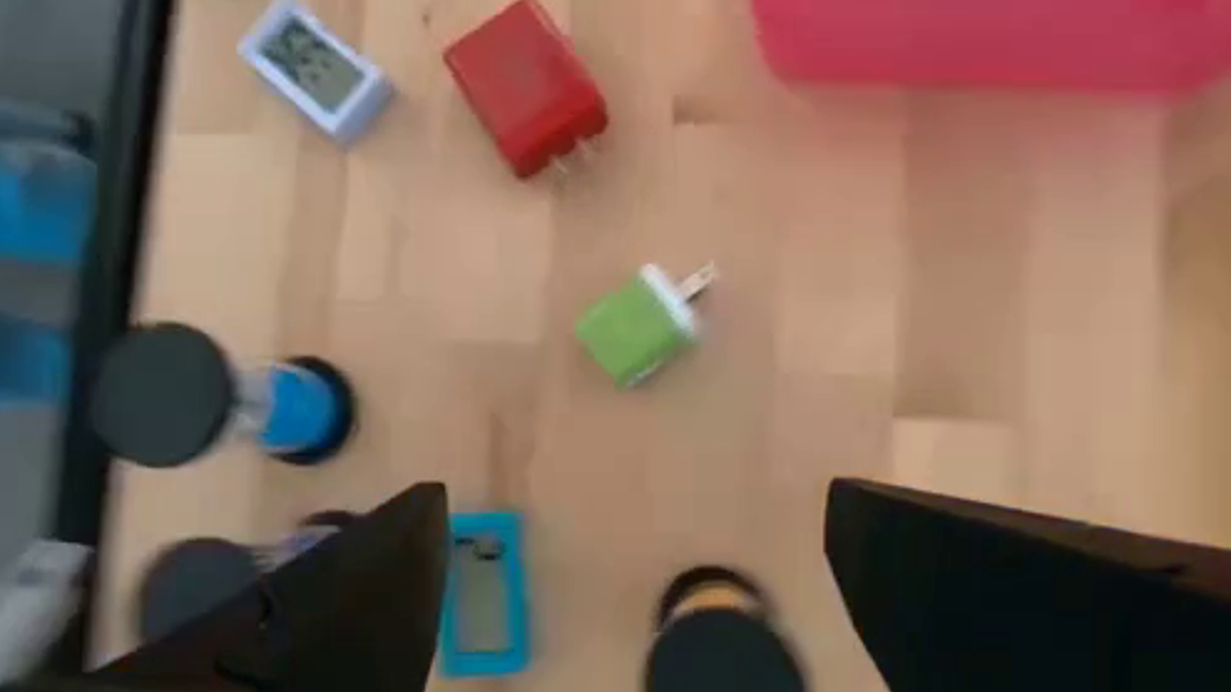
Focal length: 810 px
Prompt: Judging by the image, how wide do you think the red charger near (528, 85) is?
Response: ~45 mm

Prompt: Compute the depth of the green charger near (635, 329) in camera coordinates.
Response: ~297 mm

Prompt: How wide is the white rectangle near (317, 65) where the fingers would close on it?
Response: ~34 mm

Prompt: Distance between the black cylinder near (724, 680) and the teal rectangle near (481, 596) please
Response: ~128 mm

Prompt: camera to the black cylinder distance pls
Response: ~211 mm

